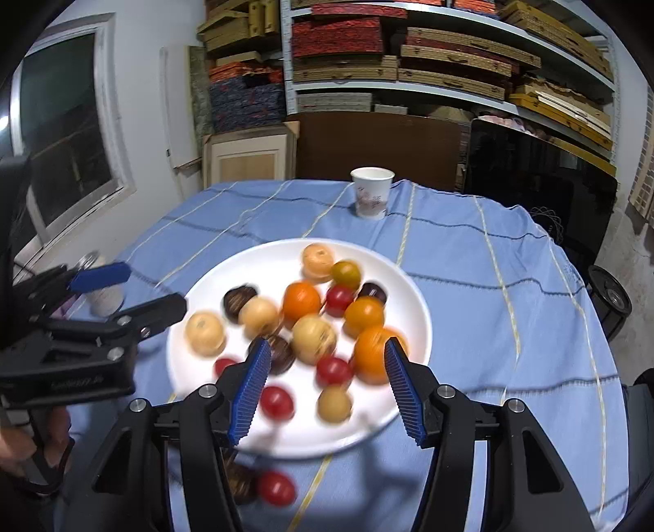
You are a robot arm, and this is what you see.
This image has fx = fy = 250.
<question>What's the length of the vector from pixel (415, 267) to pixel (422, 102)?
A) 221 cm
B) 429 cm
C) 114 cm</question>
<answer>C</answer>
<question>What's the length of the vector from pixel (298, 274) to pixel (221, 186)?
A) 22 cm
B) 47 cm</question>
<answer>B</answer>
<question>What's the length of the vector from pixel (370, 482) to pixel (259, 488)?
A) 8 cm
B) 12 cm
C) 6 cm</question>
<answer>A</answer>
<question>I want to know how far pixel (200, 382) is from the camera.
A) 42 cm
B) 29 cm
C) 19 cm</question>
<answer>C</answer>
